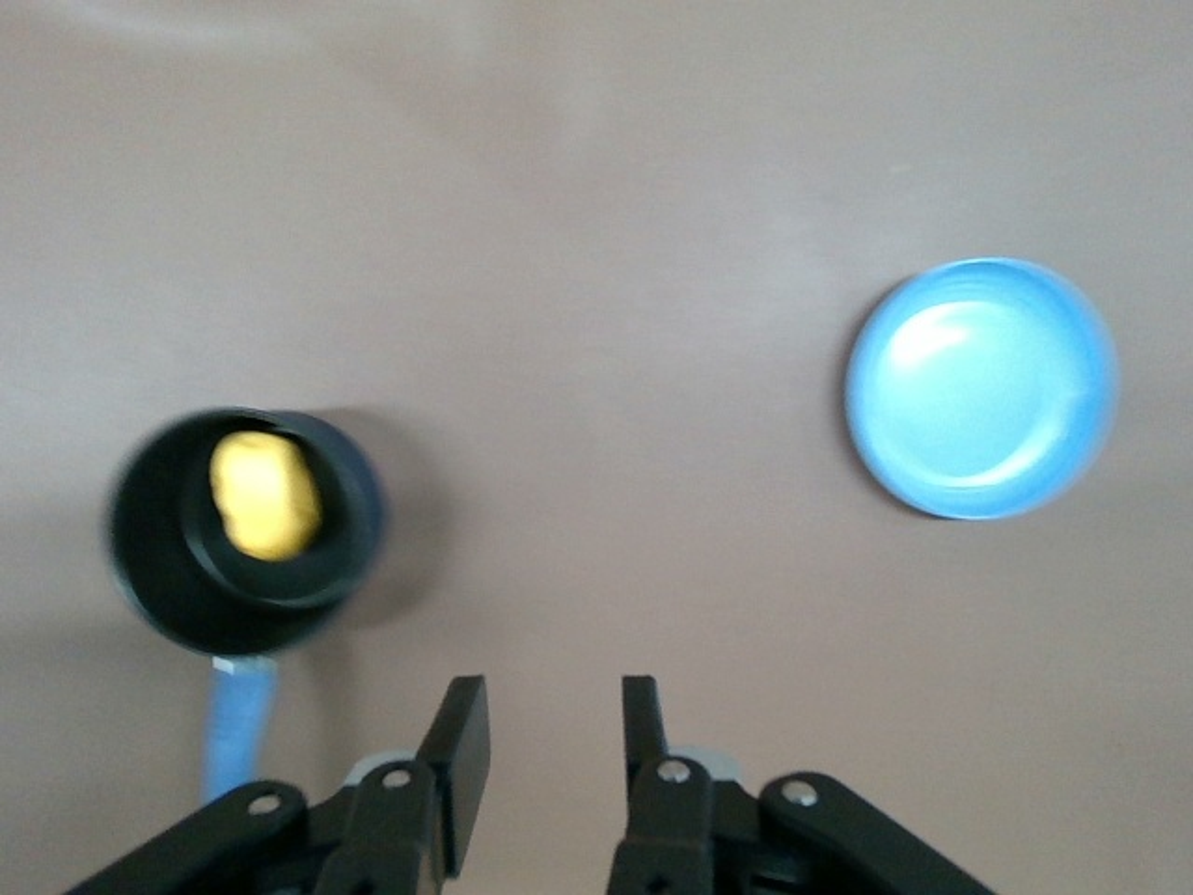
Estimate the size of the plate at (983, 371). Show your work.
Physical span ≈ 20.6 cm
Edges: (847, 387), (1115, 387)
Span in the image = 1115 − 847 = 268 px
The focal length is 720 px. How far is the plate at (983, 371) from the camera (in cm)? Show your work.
Distance from the camera = focal length × physical span / span in the image = 720 × 20.6 / 268 = 55.3 cm
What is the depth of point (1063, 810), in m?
0.594
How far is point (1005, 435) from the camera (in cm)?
55.9
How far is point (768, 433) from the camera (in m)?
0.561
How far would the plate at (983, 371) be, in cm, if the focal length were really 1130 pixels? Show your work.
Distance from the camera = focal length × physical span / span in the image = 1130 × 20.6 / 268 = 86.9 cm
